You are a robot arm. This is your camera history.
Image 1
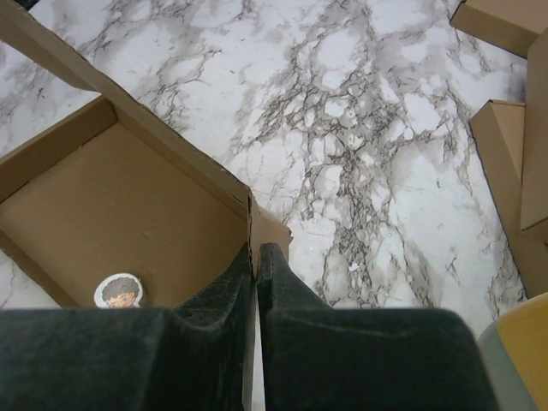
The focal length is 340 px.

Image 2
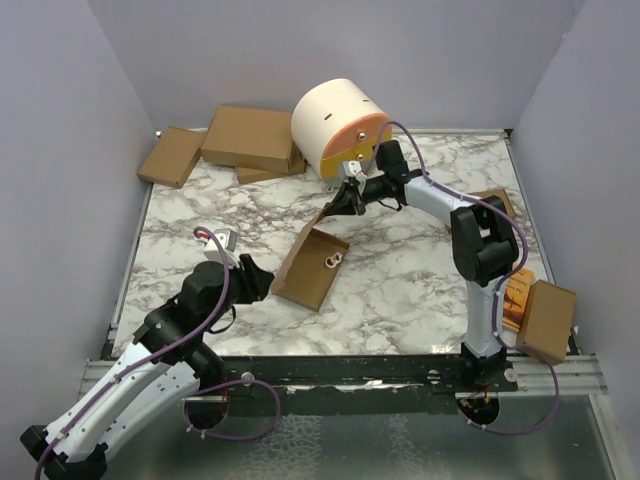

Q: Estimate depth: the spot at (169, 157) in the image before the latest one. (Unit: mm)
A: That's 302mm.
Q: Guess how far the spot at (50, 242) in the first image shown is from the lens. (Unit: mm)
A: Approximately 258mm.
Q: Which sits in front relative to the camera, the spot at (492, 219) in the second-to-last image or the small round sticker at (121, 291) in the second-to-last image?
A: The nearer one is the small round sticker at (121, 291) in the second-to-last image.
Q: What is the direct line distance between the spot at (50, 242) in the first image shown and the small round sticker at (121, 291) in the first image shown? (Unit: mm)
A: Best guess: 77mm.
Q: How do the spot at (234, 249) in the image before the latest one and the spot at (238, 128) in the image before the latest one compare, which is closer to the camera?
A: The spot at (234, 249) in the image before the latest one is in front.
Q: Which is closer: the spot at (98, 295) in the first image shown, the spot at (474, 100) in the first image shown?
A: The spot at (98, 295) in the first image shown is closer to the camera.
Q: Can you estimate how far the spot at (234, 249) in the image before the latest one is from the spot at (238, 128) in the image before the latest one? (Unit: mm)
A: They're about 123mm apart.
